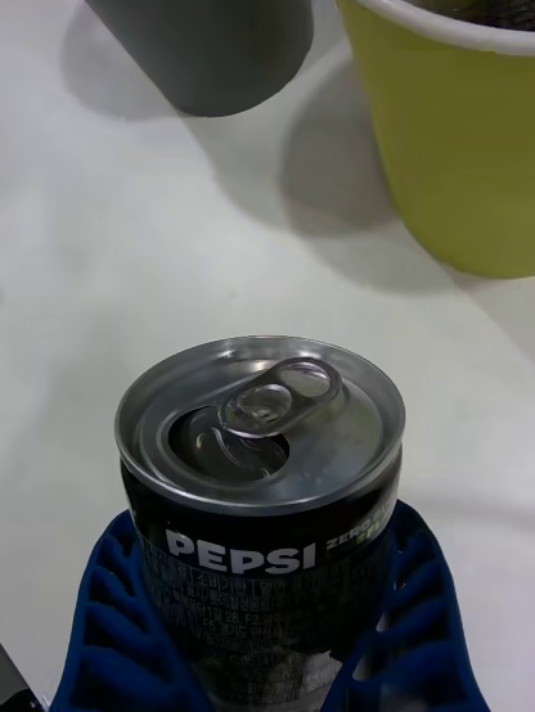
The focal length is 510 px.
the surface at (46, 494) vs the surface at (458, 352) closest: surface at (458, 352)
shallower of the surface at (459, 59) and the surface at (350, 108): surface at (459, 59)
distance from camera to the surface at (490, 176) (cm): 22
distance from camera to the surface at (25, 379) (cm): 42
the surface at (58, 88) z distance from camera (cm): 50
